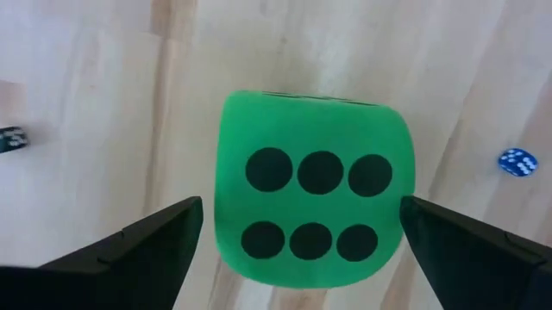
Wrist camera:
Query: Sweeping your gaze from the left side of the picture, which of the tiny blue die at (518, 163) or the green die at (315, 162) would you notice later?
Result: the tiny blue die
Query: Suppose the lens is sharp at the distance of the tiny blue die at (518, 163). Is the green die at (315, 162) blurry from being behind the focus or in front of the focus?
Result: in front of the focus
Query: If this scene were split into depth-ordered layers for compositing, would the layer for the tiny blue die at (518, 163) sit below the layer for the green die at (315, 162)?
Result: yes
Query: If the green die at (315, 162) were nudged slightly to the right from the camera's view, would the green die at (315, 162) and the tiny blue die at (518, 163) end up closer together or further apart?
Result: closer together
